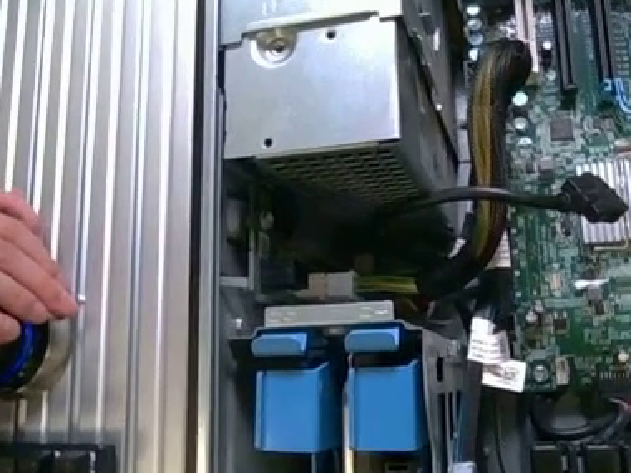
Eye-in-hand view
Looking at this photo, what's the depth of the point at x=362, y=279? 11.0 in
Camera-to-point at x=256, y=103 range? 9.1 in
whats closer to the camera the point at x=616, y=228 or the point at x=141, y=321 the point at x=616, y=228
